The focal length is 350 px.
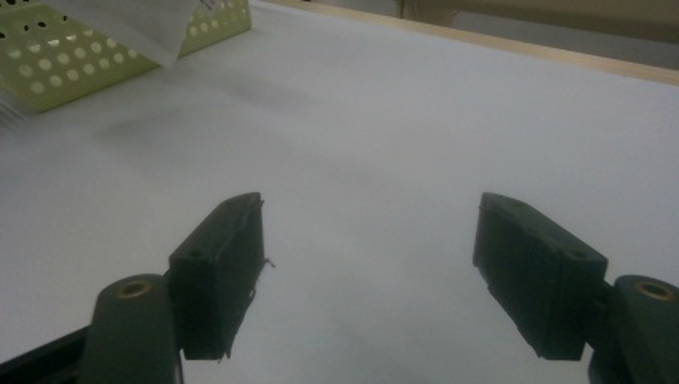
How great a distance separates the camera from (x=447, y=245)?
0.188 m

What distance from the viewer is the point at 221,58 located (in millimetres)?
393

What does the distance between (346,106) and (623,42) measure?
1564mm

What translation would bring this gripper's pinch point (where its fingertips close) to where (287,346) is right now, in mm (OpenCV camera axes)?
(-31, 61, 39)

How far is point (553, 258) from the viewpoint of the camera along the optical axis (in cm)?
6.9

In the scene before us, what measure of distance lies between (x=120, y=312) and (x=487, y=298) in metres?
0.154

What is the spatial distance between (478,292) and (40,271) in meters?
0.229

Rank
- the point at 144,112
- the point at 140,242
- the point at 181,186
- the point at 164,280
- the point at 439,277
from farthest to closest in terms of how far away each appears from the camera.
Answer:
the point at 144,112 → the point at 181,186 → the point at 140,242 → the point at 439,277 → the point at 164,280

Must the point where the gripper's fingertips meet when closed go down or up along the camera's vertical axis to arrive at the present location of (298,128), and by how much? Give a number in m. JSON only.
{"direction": "up", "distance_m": 0.057}

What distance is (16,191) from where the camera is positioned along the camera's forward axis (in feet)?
0.779

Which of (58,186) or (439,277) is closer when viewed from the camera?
(439,277)

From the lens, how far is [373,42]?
408 millimetres

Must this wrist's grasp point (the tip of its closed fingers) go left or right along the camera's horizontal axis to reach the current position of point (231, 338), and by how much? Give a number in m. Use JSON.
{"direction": "left", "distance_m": 0.032}

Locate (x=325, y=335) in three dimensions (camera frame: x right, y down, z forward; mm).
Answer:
(-6, 64, 154)

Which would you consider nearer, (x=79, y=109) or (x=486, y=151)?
(x=486, y=151)

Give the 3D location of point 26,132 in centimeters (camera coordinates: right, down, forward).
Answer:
(-26.6, -5.1, 29.4)

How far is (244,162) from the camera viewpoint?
0.819 ft

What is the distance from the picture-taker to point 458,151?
24.8 cm

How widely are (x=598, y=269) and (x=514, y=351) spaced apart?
100mm

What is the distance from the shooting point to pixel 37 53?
29.8cm

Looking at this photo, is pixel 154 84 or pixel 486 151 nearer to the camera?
pixel 486 151

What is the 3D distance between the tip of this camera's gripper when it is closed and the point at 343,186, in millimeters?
114

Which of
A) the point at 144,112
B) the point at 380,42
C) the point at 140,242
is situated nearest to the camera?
the point at 140,242

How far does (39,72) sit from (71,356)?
354mm

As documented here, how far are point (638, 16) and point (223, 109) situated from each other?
1.579 m

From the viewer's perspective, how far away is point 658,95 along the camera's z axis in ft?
0.962

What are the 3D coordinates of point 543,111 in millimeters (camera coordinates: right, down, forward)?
(167, -66, 283)
